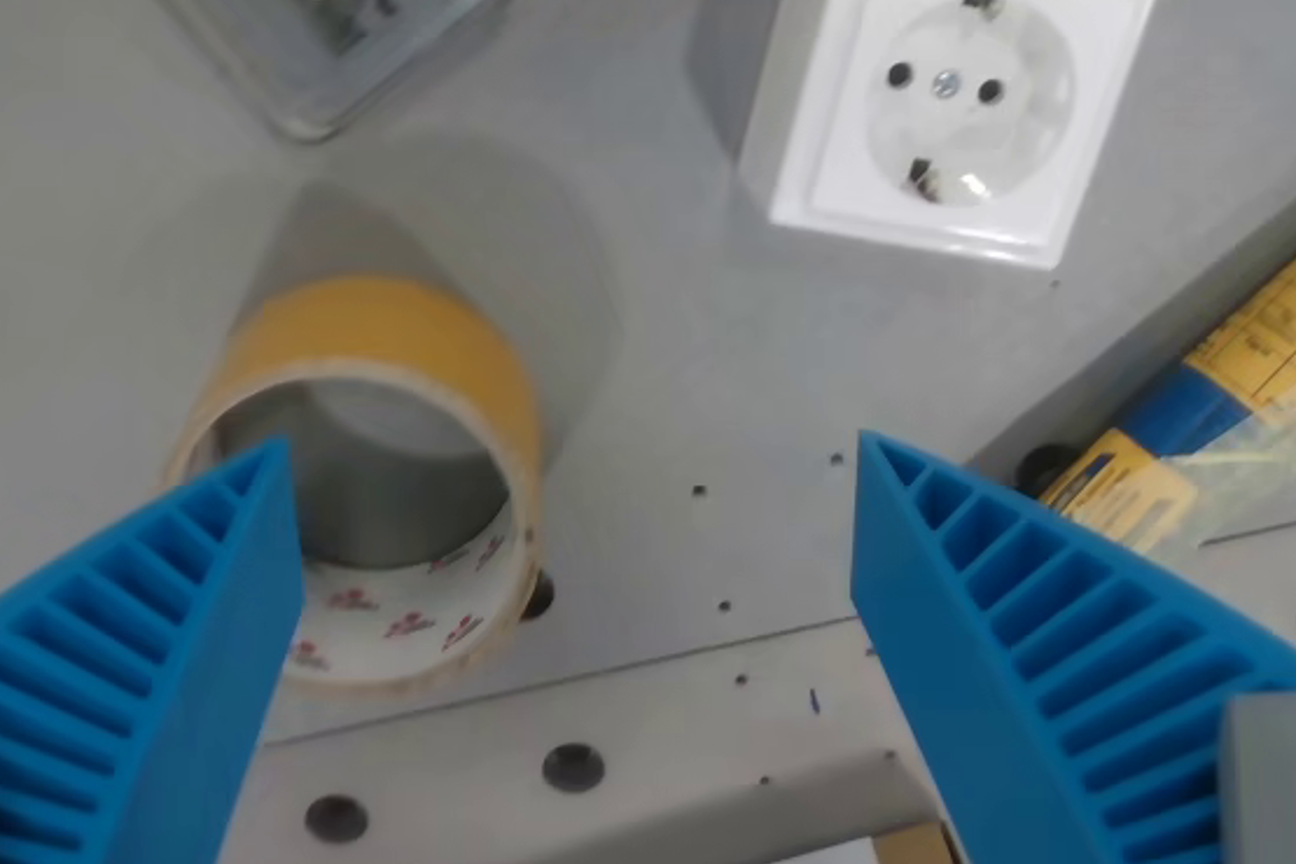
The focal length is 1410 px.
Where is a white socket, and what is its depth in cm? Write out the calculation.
Position in the image: (953, 40)
Endpoints: (771, 39), (1110, 120)
Size in the image = √((1110 − 771)² + (120 − 39)²) = 349 px
Physical size ≈ 7.1 cm
Distance from the camera = focal length × physical size ÷ size in the image = 1410 × 7.1 ÷ 349 = 28.7 cm
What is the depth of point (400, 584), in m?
0.366
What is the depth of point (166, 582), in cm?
12.2
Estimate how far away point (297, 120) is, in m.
0.297
